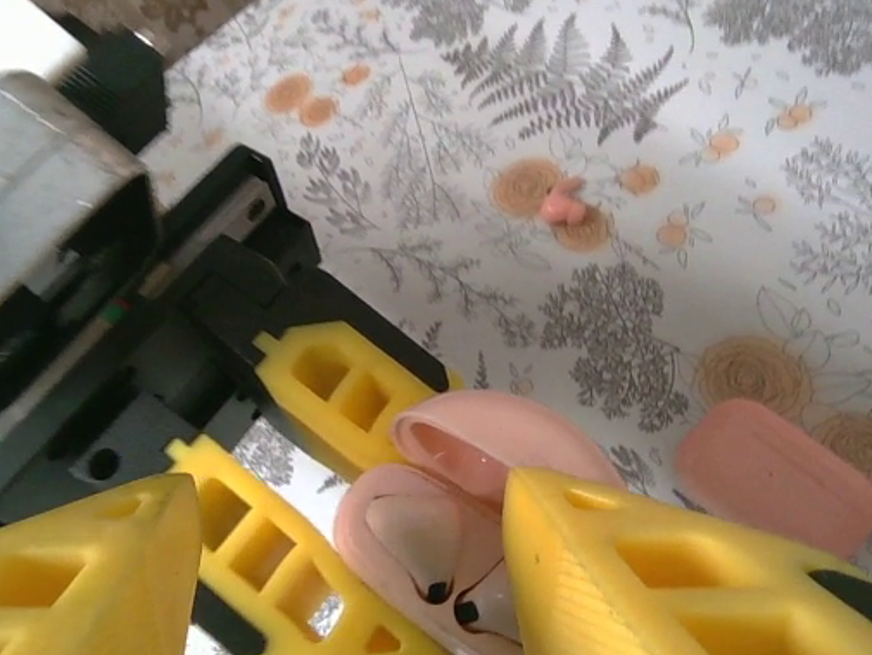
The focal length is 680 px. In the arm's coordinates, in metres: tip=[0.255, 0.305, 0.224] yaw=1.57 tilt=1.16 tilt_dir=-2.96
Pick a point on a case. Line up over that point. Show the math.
Case: pixel (372, 517)
Where the gripper would land: (416, 552)
Offset right in the image ≈ -0.007 m
Offset up in the image ≈ 0.006 m
Image right, in the arm's axes = (cos(yaw), sin(yaw)) = (cos(1.57), sin(1.57)) = (0.001, 1.000)
Image up, in the arm's axes = (-sin(yaw), cos(yaw)) = (-1.000, 0.001)
Move = offset right × image right + offset up × image up = -0.007 × (0.001, 1.000) + 0.006 × (-1.000, 0.001) = (-0.006, -0.007) m
Target = tip + move = (0.255, 0.305) + (-0.006, -0.007) = (0.249, 0.298) m
Length of the move = √((-0.006)² + (-0.007)²) = 0.009 m
Lined up before moving (within 0.02 m)? 0.009 < 0.02, so yes
